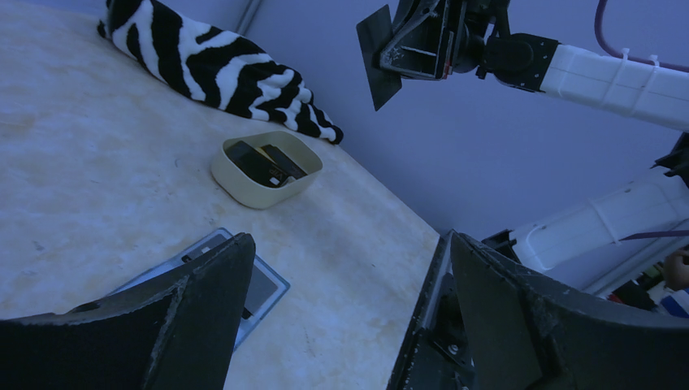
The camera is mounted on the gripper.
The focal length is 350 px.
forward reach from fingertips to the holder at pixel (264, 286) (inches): 3.0
